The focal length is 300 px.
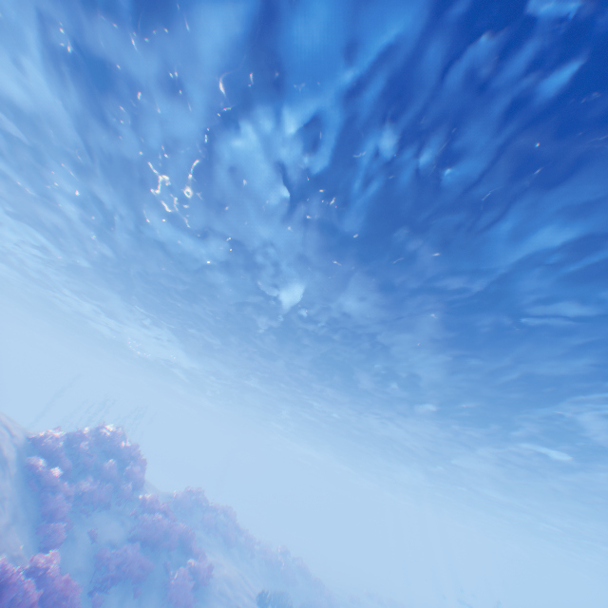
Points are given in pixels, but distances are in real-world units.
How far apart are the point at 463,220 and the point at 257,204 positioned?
679cm

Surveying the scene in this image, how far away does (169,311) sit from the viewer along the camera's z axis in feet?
74.8

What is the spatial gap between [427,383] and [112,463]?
1648 cm

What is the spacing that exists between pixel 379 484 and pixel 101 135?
60.6 meters

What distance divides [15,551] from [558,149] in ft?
54.3

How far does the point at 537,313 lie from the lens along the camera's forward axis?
414 inches

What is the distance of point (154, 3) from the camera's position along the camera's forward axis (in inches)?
282

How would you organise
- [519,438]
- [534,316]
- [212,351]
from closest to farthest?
[534,316] < [519,438] < [212,351]

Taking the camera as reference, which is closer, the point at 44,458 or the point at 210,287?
the point at 44,458

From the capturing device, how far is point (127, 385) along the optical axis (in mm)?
69625

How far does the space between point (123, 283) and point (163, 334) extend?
25.5 feet

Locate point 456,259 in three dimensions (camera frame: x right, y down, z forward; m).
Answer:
(4.97, -1.44, 9.91)

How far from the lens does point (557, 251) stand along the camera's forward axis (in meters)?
8.48

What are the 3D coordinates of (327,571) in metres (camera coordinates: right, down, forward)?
(2.68, 30.82, 35.03)

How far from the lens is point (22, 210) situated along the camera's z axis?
59.7 feet

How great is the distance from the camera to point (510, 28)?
18.0 feet

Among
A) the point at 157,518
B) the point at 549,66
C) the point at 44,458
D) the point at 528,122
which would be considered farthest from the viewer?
the point at 157,518

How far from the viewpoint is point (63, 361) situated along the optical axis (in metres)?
78.4

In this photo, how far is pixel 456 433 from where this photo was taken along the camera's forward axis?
21953 millimetres

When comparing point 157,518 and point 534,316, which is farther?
point 157,518

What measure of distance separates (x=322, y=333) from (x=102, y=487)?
1211 cm

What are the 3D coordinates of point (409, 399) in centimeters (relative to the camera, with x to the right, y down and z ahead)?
(699, 630, 2006)

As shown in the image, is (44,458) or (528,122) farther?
(44,458)
